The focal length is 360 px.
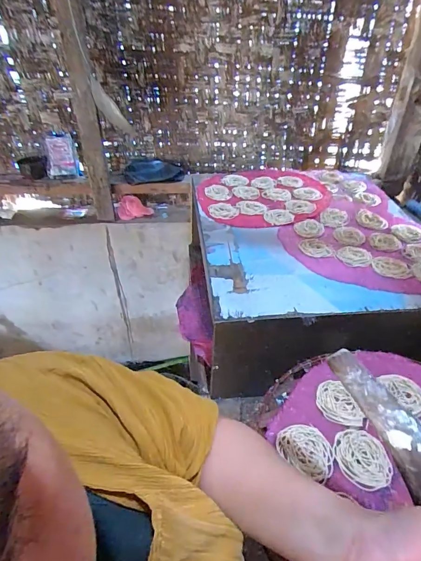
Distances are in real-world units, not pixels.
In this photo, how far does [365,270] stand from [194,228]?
0.610m

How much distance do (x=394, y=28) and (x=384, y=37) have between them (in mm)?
32

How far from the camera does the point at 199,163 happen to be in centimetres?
131.8

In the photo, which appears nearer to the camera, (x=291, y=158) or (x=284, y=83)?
(x=284, y=83)

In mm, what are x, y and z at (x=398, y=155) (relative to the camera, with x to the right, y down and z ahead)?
(648, -430, 1251)

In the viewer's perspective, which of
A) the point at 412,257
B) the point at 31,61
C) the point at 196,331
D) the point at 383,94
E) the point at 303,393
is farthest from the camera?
the point at 383,94

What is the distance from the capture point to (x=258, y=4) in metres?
1.066

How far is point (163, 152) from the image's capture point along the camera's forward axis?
1291 mm

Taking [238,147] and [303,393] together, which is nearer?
[303,393]

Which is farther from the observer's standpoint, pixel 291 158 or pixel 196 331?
pixel 291 158

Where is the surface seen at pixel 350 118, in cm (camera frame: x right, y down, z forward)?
(48.3, -56.1, 125.4)

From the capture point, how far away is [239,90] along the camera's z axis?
1.197m

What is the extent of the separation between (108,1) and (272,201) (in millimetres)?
723

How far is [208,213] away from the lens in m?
0.895

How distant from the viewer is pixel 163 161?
1273 mm

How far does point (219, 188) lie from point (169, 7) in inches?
21.94

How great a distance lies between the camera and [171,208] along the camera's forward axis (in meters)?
1.347

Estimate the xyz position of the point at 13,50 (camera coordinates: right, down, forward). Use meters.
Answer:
(-0.552, -0.646, 1.017)

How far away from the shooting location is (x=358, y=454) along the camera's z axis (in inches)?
18.48

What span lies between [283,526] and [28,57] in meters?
1.275

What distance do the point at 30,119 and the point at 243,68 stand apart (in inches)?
27.36

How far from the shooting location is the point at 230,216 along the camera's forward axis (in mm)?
880

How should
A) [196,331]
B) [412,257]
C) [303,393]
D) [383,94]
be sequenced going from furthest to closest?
1. [383,94]
2. [196,331]
3. [412,257]
4. [303,393]
